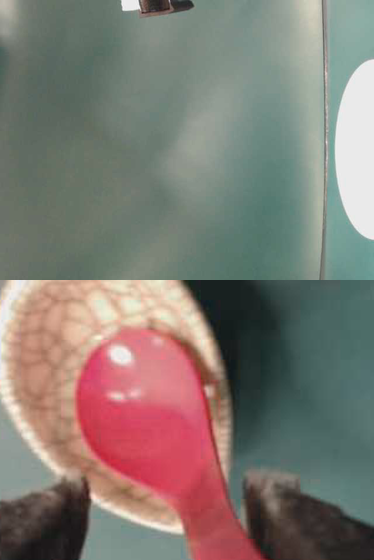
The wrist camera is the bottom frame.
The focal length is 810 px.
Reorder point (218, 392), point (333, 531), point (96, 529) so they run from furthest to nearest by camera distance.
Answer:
point (96, 529) > point (218, 392) > point (333, 531)

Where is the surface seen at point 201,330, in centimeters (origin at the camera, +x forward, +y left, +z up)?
(21.9, -0.4, 2.4)

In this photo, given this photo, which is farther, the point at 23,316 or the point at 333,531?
the point at 23,316

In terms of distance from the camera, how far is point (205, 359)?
222 millimetres

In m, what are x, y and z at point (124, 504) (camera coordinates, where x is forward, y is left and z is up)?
(0.233, 0.018, -0.024)

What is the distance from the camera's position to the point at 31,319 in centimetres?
23.0

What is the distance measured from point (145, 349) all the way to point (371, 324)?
65mm

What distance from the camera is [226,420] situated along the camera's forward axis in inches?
8.78

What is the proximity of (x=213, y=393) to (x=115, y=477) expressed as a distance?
0.040 m

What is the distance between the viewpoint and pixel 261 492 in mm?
156

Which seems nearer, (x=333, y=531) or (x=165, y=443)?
(x=333, y=531)

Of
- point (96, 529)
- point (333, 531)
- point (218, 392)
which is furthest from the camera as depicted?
point (96, 529)

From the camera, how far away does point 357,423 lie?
0.238 metres

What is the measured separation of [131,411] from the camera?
0.229 m

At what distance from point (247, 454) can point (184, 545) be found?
0.116 feet

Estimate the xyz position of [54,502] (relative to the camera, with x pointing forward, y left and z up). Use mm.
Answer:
(140, 23, -14)

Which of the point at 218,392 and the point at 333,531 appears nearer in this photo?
the point at 333,531

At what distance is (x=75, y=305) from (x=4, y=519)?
0.382ft

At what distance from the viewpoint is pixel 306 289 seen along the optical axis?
237 mm

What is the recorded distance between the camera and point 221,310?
0.799 ft

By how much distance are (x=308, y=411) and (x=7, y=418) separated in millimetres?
97

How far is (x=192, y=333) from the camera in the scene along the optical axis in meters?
0.222

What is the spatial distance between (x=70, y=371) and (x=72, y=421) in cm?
1.5
